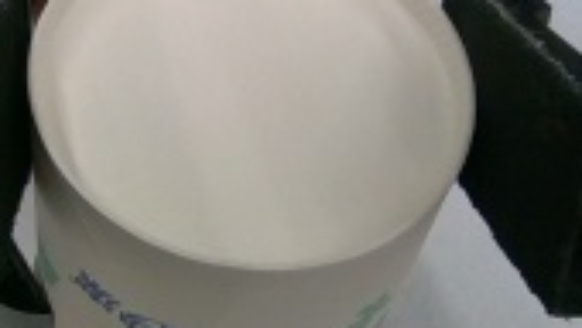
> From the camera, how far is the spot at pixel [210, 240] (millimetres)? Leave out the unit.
80
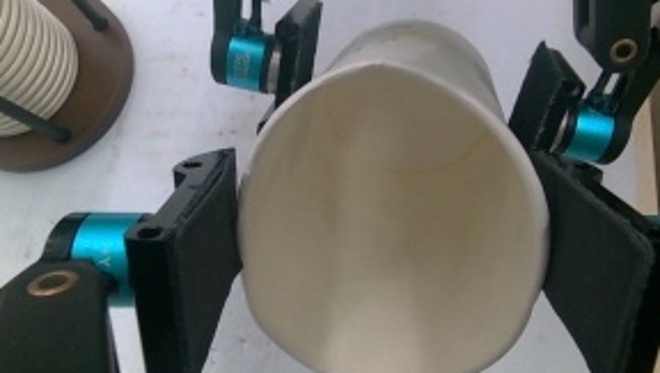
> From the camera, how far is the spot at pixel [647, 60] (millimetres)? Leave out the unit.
107
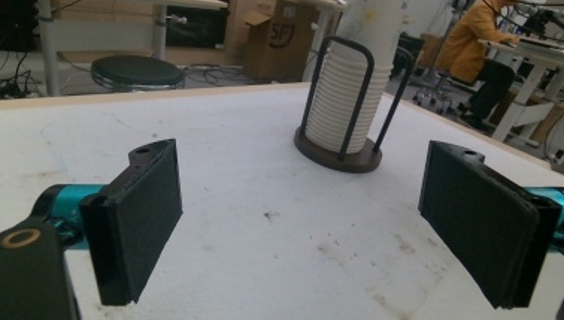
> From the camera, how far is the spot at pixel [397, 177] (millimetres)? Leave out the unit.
380
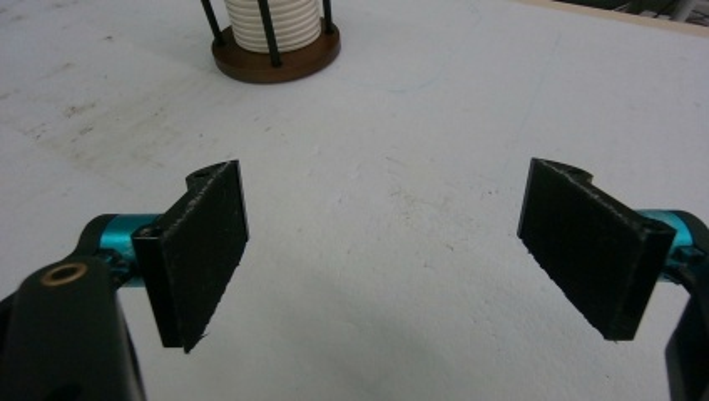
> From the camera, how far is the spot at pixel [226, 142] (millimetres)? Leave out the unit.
233
